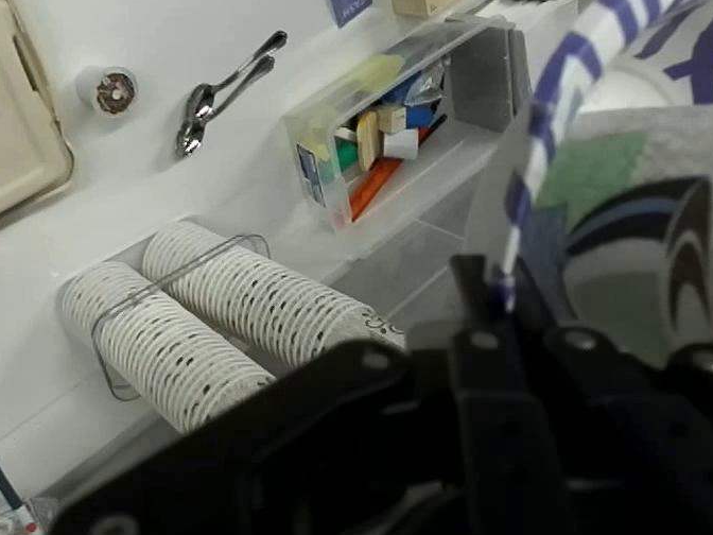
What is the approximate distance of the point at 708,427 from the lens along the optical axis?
0.325ft

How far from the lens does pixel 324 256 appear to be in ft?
3.294

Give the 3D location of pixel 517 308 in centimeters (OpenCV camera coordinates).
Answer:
(3.0, 0.8, 14.6)

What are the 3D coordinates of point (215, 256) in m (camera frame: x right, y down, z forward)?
(-0.149, -0.012, 0.818)

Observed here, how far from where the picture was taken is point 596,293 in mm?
166

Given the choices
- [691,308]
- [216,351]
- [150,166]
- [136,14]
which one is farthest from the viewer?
[150,166]

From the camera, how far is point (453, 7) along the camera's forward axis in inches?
43.11

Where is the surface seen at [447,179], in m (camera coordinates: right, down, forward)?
(0.126, -0.123, 1.086)

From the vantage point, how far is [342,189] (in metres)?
0.990

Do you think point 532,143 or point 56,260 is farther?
point 56,260

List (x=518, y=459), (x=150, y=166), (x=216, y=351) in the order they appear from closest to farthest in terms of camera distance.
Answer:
(x=518, y=459) < (x=216, y=351) < (x=150, y=166)

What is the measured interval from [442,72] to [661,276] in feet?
3.271

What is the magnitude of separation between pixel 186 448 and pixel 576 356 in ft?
0.206

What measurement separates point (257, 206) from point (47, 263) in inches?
10.72

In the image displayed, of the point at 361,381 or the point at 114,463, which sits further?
the point at 114,463

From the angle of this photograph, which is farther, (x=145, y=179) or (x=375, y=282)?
(x=375, y=282)

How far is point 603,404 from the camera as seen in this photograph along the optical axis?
106 millimetres

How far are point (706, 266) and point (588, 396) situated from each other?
0.049 meters

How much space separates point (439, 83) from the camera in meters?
1.113

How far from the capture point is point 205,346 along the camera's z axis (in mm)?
700

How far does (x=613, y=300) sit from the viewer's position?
0.533 ft

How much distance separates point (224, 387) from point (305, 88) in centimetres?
44.5

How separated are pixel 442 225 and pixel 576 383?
2.999 feet
